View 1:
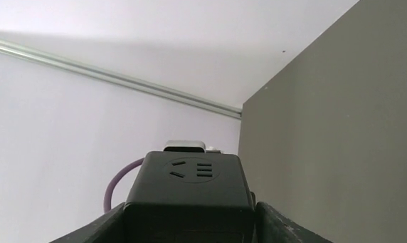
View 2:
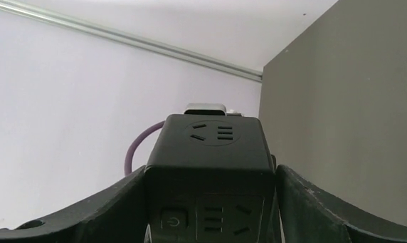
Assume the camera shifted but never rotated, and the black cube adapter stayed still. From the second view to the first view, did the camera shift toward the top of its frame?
yes
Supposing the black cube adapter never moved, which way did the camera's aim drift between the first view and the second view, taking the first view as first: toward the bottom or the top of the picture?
the bottom
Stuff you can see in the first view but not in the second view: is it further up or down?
up
